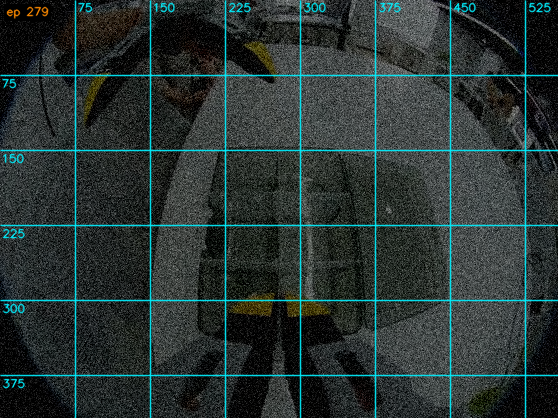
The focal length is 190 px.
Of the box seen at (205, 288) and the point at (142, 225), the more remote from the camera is the point at (142, 225).
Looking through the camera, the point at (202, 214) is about 184 mm away.
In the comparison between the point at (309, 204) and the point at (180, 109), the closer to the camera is the point at (309, 204).
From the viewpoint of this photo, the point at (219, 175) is 155 mm away.
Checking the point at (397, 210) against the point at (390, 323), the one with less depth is the point at (390, 323).
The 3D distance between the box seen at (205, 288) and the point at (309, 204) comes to 106 mm.
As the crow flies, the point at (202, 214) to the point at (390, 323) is 204 mm.
